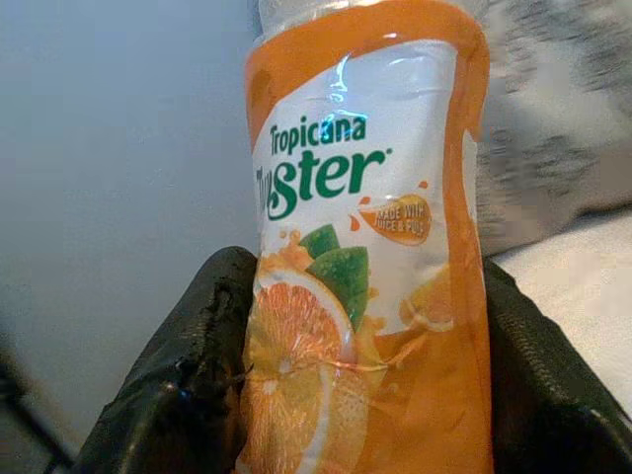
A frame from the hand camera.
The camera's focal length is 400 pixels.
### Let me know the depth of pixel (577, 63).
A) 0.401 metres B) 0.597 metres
A

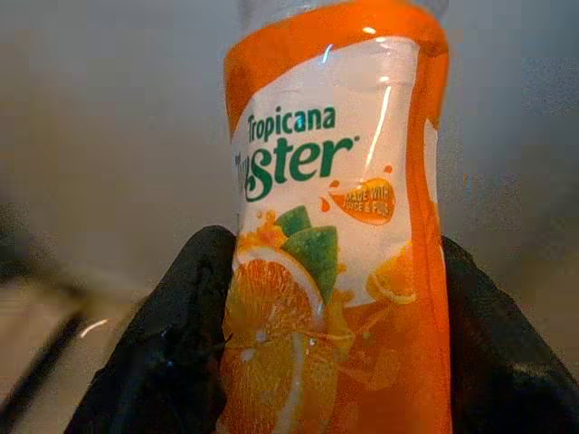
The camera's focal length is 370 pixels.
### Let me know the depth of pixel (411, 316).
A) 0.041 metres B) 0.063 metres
B

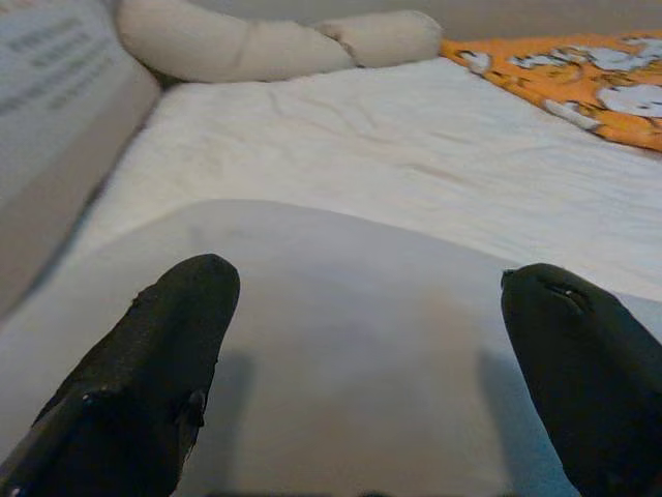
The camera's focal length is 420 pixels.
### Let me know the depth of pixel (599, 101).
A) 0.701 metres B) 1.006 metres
A

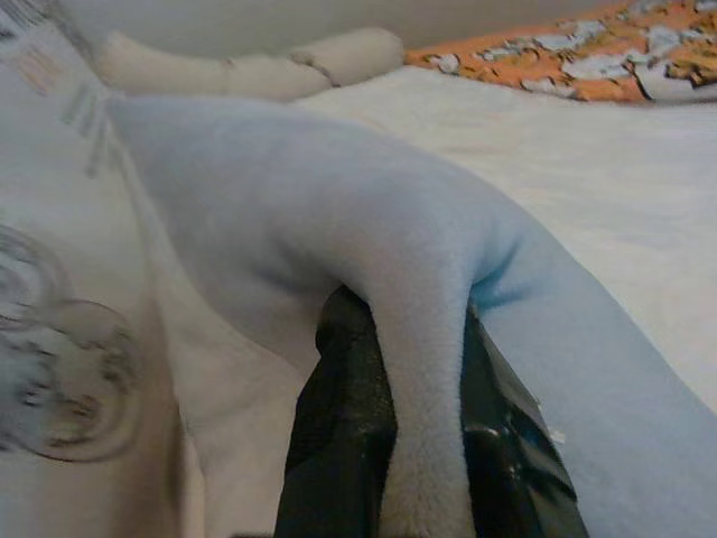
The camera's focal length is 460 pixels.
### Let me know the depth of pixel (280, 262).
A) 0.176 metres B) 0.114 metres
B

